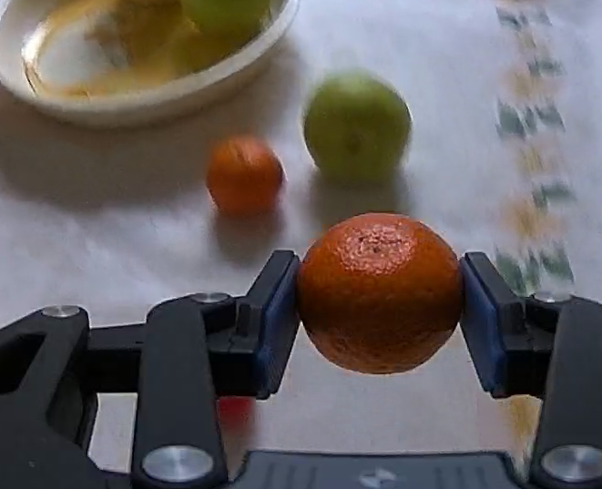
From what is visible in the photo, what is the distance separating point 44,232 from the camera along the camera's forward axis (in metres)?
0.326

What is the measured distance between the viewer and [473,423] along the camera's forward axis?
0.255 m

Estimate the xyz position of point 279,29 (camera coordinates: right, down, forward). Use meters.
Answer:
(-0.013, -0.116, 0.356)

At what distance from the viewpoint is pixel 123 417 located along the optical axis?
266 mm

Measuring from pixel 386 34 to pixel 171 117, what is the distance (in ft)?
0.471

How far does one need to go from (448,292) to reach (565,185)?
22.3 cm

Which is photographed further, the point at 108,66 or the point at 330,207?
the point at 108,66

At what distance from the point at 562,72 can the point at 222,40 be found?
205 mm

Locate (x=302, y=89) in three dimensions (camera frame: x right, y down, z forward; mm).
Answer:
(1, -87, 374)

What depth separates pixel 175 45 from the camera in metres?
0.397

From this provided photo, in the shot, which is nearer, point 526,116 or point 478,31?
point 526,116

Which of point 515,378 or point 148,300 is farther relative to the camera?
point 148,300

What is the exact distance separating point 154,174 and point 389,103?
0.417 feet

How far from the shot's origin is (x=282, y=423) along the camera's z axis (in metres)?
0.262

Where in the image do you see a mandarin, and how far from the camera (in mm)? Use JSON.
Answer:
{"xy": [380, 291], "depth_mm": 122}

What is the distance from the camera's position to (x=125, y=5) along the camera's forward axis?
1.397ft

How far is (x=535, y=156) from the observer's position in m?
0.333

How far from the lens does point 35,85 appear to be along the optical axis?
1.236ft
